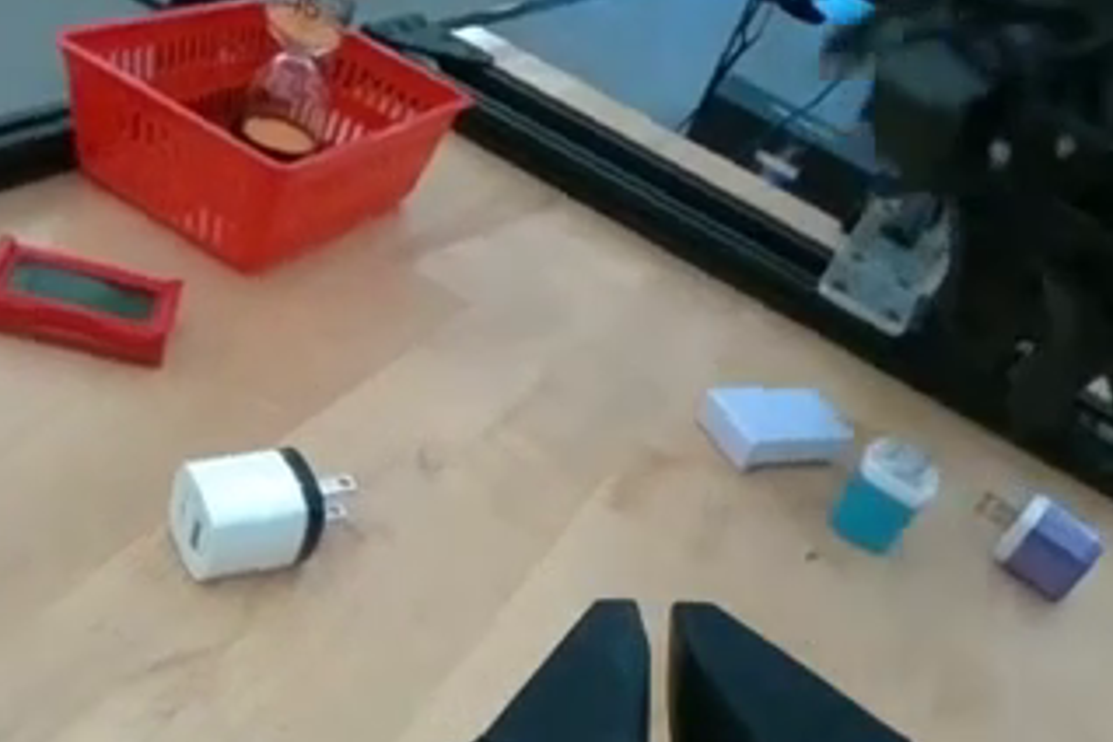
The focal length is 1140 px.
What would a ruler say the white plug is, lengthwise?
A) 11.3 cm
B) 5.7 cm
B) 5.7 cm
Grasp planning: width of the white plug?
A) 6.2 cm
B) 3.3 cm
B) 3.3 cm
